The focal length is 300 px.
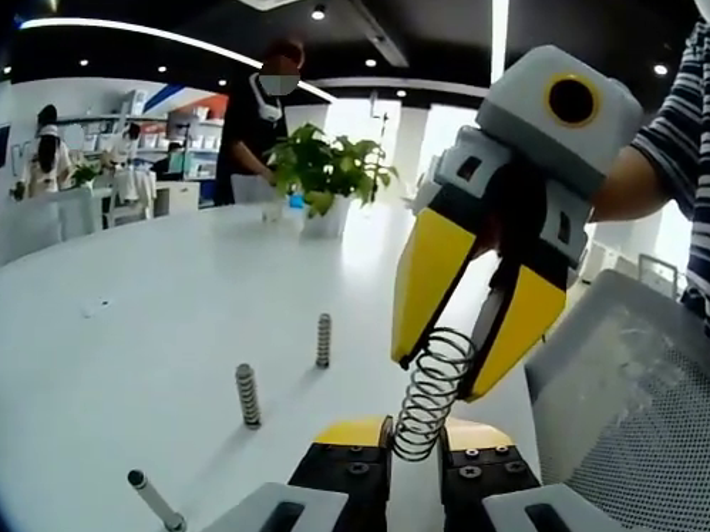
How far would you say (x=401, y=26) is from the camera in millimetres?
2712

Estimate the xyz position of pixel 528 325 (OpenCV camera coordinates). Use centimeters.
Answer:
(5.2, 1.8, 7.9)

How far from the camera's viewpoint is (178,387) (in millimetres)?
236

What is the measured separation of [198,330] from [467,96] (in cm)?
484.1

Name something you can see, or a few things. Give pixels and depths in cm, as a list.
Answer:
- pale pot (333,214): 83.1 cm

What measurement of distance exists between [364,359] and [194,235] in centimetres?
67.6

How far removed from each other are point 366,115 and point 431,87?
4.292 feet

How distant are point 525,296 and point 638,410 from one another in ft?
0.765

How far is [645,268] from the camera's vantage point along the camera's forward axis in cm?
110.4

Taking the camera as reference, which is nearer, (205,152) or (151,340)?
(151,340)

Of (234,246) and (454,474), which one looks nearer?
(454,474)

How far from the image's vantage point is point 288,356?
31.3 centimetres

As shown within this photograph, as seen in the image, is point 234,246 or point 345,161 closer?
point 234,246

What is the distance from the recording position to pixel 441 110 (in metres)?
4.170

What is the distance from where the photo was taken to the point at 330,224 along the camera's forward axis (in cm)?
85.5

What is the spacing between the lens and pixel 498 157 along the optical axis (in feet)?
0.426

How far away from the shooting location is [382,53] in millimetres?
3462

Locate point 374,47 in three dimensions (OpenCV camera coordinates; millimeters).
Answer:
(137, -3027, 3372)
